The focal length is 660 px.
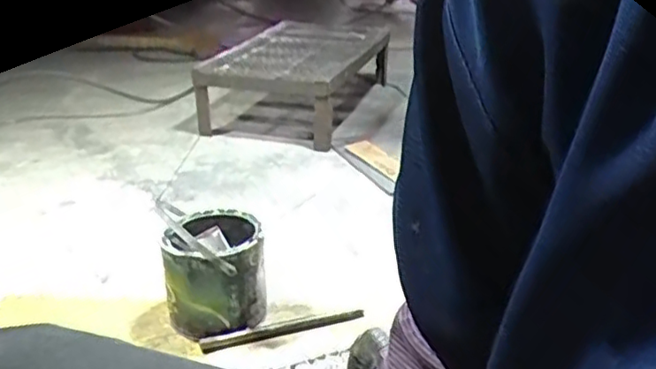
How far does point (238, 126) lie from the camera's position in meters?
1.767

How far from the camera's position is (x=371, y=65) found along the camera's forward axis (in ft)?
6.734

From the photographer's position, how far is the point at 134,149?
1.517m

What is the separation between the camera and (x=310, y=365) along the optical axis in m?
0.960

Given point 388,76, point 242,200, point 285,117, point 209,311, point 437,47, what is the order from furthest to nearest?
point 388,76 → point 285,117 → point 242,200 → point 209,311 → point 437,47

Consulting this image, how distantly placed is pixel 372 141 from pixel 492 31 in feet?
4.521

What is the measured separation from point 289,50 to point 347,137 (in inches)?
13.35

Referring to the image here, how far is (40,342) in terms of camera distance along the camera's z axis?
324 mm

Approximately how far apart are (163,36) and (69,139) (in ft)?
1.932

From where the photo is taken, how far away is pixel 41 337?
0.327 metres

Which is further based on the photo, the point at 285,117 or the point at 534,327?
the point at 285,117

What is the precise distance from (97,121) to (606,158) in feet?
4.706

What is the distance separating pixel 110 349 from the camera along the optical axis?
1.109ft

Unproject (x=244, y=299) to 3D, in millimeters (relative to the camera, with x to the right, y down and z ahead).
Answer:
(-129, 178, 1013)

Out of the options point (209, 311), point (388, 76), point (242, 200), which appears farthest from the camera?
point (388, 76)

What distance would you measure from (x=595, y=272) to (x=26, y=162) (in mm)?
1455

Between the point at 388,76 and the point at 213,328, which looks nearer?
the point at 213,328

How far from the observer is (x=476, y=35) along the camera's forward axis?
217 millimetres

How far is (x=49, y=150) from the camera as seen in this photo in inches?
53.79

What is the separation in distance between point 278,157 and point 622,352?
1437 mm

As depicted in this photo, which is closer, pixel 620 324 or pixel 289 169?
pixel 620 324

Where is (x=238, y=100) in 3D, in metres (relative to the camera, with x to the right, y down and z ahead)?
(-0.248, -0.234, 1.819)

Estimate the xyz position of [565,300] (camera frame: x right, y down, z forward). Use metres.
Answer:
(0.069, 0.034, 0.190)
